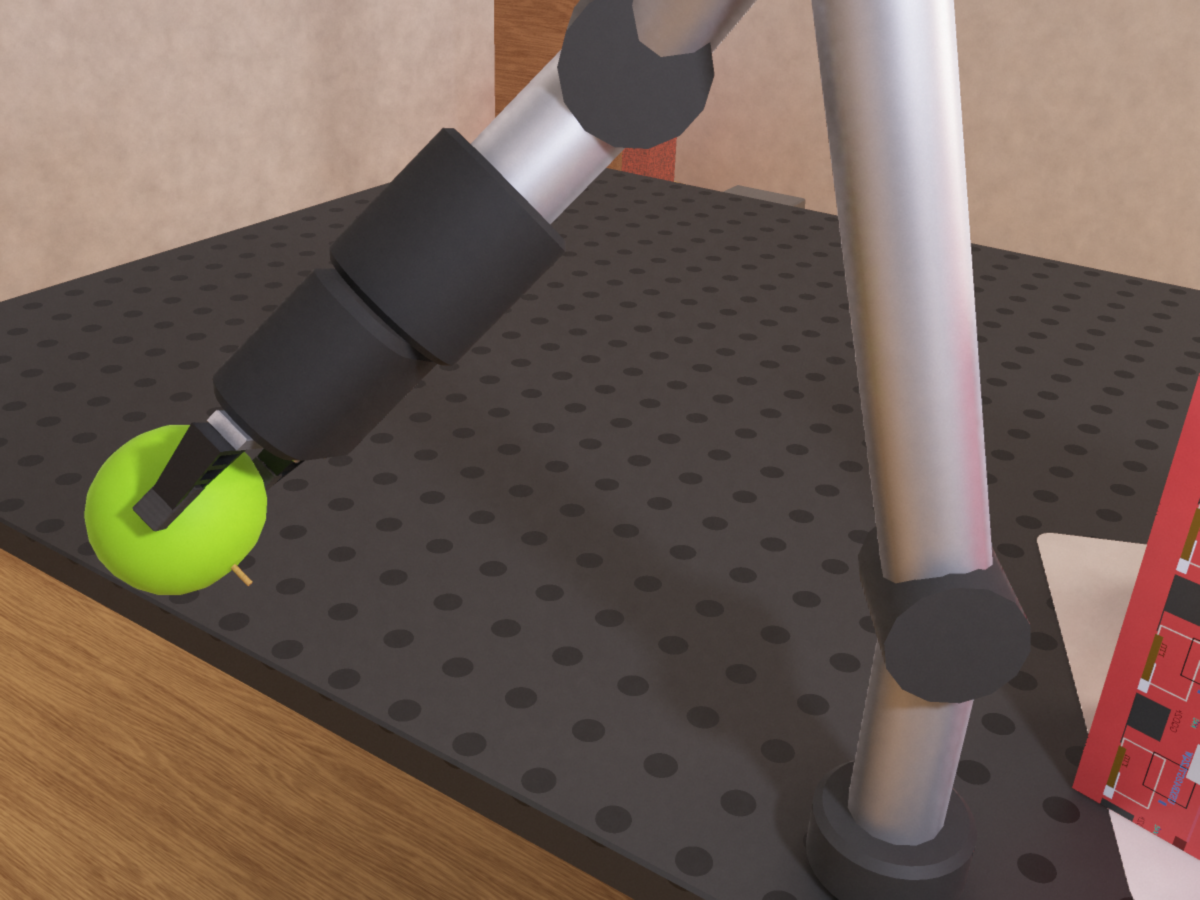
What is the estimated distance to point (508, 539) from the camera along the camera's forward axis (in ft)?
2.616

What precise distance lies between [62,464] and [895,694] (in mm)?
655

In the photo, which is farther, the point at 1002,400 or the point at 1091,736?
the point at 1002,400

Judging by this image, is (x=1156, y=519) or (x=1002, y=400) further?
(x=1002, y=400)

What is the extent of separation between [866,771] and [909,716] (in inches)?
1.71

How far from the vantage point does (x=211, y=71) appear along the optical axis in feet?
9.997

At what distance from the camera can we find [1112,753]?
1.905 feet

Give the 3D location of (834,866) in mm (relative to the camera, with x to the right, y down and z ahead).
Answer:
(107, 190, 529)

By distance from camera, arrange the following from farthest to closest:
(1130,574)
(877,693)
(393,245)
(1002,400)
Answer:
(1002,400), (1130,574), (877,693), (393,245)

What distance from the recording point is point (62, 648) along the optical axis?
1818mm

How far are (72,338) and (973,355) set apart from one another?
35.58 inches

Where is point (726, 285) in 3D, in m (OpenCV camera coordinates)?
(0.137, -0.178, 1.253)

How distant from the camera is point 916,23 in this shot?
357mm

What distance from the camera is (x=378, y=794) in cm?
156.9

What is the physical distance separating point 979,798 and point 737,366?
1.765 ft

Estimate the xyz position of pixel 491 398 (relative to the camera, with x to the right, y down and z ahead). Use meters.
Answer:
(-0.093, -0.044, 0.990)

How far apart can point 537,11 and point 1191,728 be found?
2.293 m

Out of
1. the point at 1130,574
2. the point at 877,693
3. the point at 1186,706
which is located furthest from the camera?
the point at 1130,574

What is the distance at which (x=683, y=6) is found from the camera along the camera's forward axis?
40.2 cm

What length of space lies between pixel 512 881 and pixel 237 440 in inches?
45.72

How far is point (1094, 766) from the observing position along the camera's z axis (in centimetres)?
59.1

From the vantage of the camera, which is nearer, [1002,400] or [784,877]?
[784,877]

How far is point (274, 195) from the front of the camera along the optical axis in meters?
3.317
